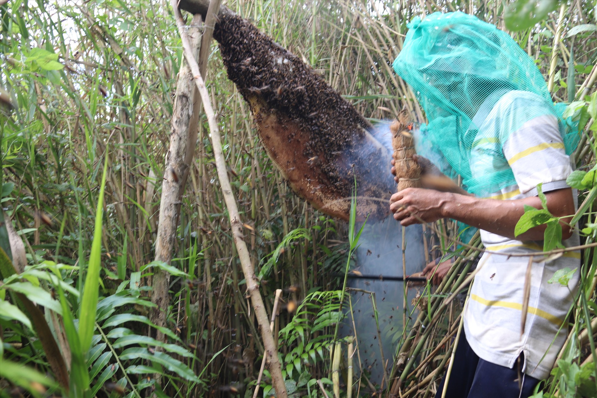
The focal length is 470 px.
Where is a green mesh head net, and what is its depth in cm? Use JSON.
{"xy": [468, 94], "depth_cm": 119.1}
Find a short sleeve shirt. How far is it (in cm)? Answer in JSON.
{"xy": [507, 270], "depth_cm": 112.2}
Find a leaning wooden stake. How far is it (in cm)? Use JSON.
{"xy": [174, 182], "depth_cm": 128.4}
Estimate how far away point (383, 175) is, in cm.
159.9
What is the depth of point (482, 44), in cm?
117.5
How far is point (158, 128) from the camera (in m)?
1.67
